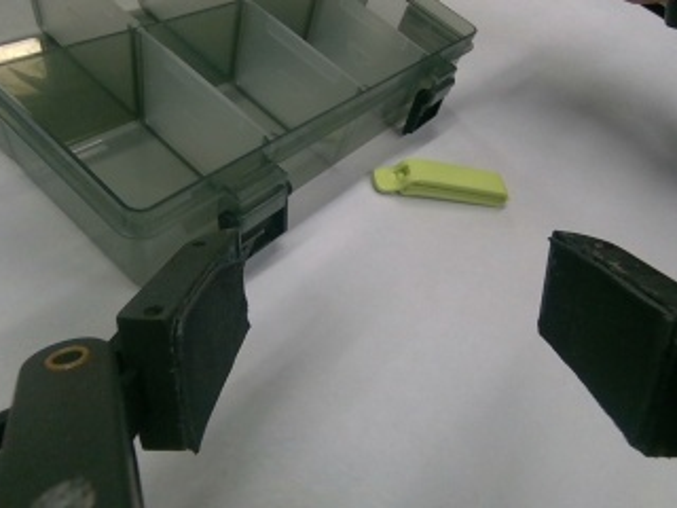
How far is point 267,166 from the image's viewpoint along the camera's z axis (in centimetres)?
14.2

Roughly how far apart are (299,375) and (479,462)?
0.064 m

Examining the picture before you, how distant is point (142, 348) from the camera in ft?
0.221

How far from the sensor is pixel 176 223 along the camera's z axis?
127 mm

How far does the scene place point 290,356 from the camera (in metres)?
0.146

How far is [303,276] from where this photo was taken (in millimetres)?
164

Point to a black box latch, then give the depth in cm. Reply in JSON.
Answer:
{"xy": [259, 216], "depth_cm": 14.6}

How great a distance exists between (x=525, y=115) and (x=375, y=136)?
0.371ft

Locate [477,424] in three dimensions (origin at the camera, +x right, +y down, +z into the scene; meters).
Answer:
(0.046, 0.057, 0.152)

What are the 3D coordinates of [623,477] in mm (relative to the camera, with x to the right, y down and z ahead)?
(98, 77, 156)

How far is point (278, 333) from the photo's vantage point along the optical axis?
0.150m

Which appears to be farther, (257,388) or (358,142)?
(358,142)

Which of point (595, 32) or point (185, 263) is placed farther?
point (595, 32)

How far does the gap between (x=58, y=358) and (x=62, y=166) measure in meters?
0.072

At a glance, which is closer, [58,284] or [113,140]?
[58,284]

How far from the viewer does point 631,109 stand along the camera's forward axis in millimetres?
314

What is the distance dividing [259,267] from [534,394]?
0.356 feet

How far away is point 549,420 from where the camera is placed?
160mm
